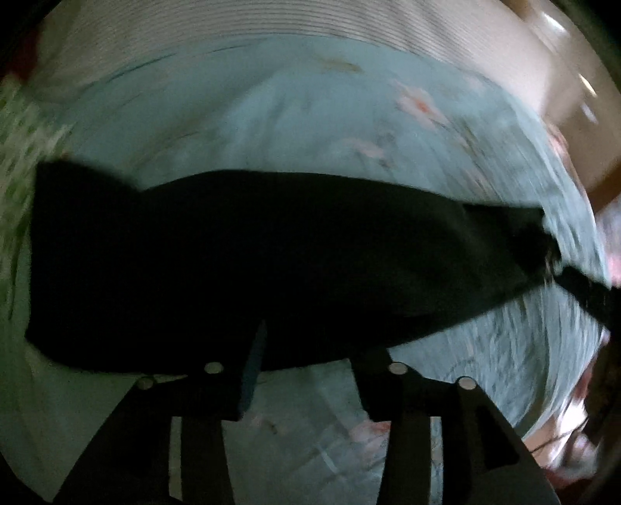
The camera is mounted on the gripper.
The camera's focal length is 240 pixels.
Question: How far is pixel (421, 356) from me, looking through this camera?
Answer: Approx. 201 mm

Question: Check which of pixel (418, 231) and pixel (272, 459) is farther from the camera.
Answer: Pixel (418, 231)

Question: Along the viewing direction, how far away is pixel (216, 98)?
Answer: Approx. 261 mm

Question: What's the depth to pixel (232, 126)?
Answer: Approx. 251 mm

Question: If I drew a straight line from pixel (272, 459) to pixel (132, 163), how long would it be?
Answer: Approx. 351 mm

